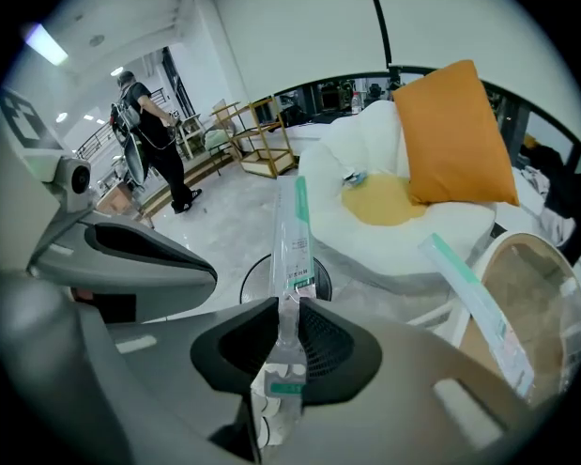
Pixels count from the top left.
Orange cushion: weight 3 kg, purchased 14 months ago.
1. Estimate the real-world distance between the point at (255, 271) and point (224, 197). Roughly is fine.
116 cm.
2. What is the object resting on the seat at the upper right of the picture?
It is an orange cushion.
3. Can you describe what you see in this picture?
A gripper holds a clear and green plastic packet in a bright room, with a white seat bearing an orange cushion and a yellowish patch, a wooden rack, and a person in dark clothes in the background.
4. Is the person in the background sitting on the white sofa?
No, the person is standing on the floor away from the sofa.
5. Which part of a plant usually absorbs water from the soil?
The roots usually absorb water from the soil.
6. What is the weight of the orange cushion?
3 kg
